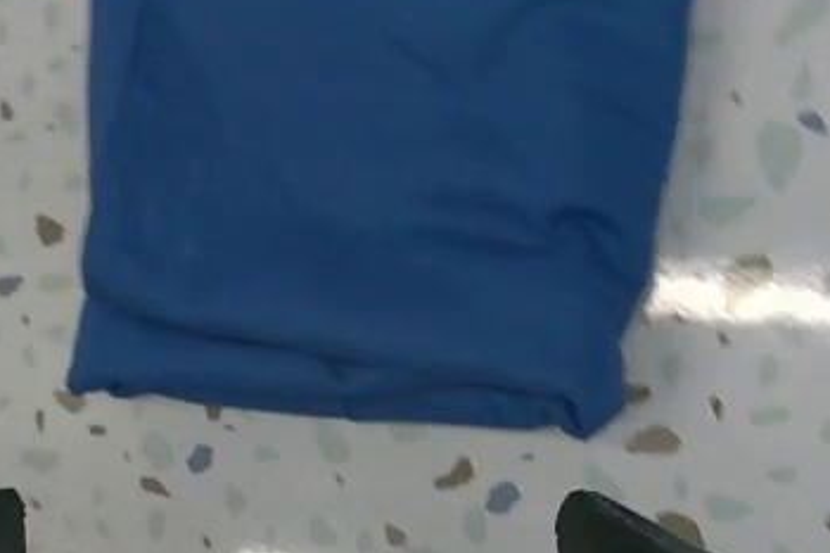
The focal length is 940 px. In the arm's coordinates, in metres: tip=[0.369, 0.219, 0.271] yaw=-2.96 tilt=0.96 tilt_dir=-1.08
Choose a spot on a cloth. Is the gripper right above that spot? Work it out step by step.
Cloth: pixel (387, 41)
Where the gripper would land: (542, 459)
Error right in the image: about -0.053 m
Error up in the image: about 0.165 m
Image right, in the arm's axes = (cos(yaw), sin(yaw)) = (cos(-2.96), sin(-2.96)) = (-0.984, -0.181)
Image up, in the arm's axes = (-sin(yaw), cos(yaw)) = (0.181, -0.984)
Move = error right * image right + error up * image up = -0.053 * (-0.984, -0.181) + 0.165 * (0.181, -0.984) = (0.082, -0.153) m
New position = tip + move = (0.369, 0.219) + (0.082, -0.153) = (0.451, 0.066) m
Length of the move = sqrt(0.082^2 + (-0.153)^2) = 0.174 m
Lined up (within 0.02 m)? 0.174 >= 0.02, so no
